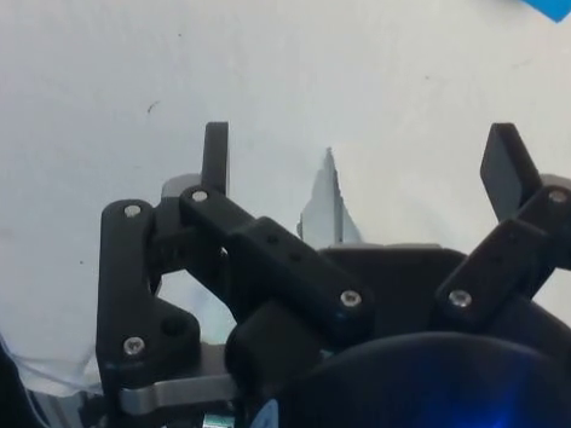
From the camera's viewpoint, the closer of pixel column 13, row 202 and pixel column 39, row 422 is pixel column 13, row 202.
The camera depth at pixel column 295, row 174 is 26.3 inches.
The distance from the camera to pixel column 79, row 294 is 30.7 inches.
The camera's distance to pixel column 566, row 82 comes out to 24.0 inches.
The distance from the camera to pixel column 369, row 156 is 25.8 inches.
Pixel column 542, row 58 sits 23.4 inches from the camera.
The straight-line distance between pixel column 39, row 422 and pixel column 79, row 294 is 14.8 inches.
